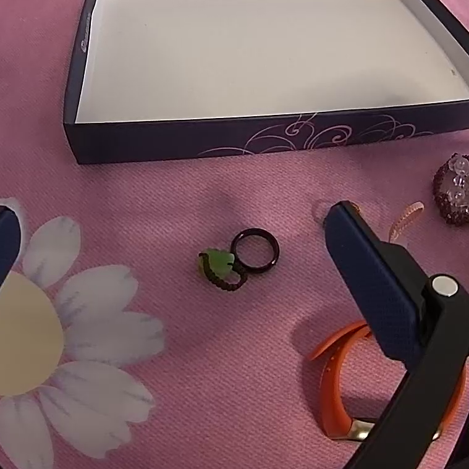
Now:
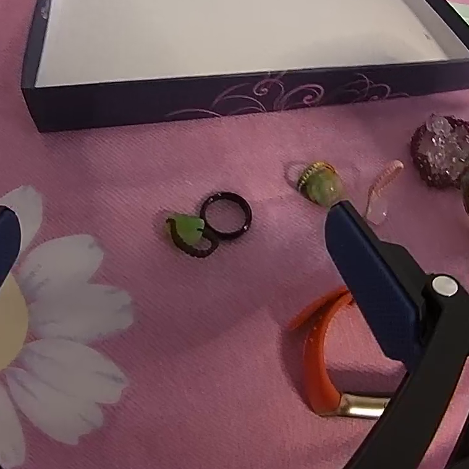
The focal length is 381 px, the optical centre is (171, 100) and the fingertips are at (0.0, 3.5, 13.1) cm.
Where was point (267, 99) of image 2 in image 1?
[298, 139]
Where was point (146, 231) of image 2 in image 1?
[179, 264]
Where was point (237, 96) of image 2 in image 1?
[270, 136]
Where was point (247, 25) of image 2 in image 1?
[280, 63]
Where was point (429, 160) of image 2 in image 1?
[450, 199]
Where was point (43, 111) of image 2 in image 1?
[83, 145]
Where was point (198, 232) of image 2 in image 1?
[229, 266]
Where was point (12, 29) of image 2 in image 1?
[51, 60]
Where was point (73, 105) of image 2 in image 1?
[113, 141]
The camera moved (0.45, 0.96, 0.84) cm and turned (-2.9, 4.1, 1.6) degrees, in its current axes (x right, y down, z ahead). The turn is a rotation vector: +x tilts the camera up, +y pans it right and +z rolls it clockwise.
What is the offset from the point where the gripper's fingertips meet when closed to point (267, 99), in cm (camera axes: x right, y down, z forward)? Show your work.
Match in image 1: (298, 139)
Lens distortion: too large to triangulate
Depth by eye ~ 18.8 cm
Right of the camera ~ 4.9 cm
Down from the camera ~ 0.0 cm
From the fingertips = (right, down, depth) - fingertips = (4.9, 0.0, 18.8) - (0.0, 3.5, 13.1) = (4.9, -3.5, 5.7) cm
Is that point where the fingertips would close? no
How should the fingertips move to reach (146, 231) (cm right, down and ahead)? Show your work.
Match in image 1: (179, 264)
Lens distortion: too large to triangulate
Depth by eye ~ 15.1 cm
Right of the camera ~ -1.1 cm
Down from the camera ~ 5.4 cm
From the fingertips = (right, down, depth) - fingertips = (-1.1, 5.4, 15.1) - (0.0, 3.5, 13.1) = (-1.1, 1.9, 2.0) cm
Is that point where the fingertips would close? no
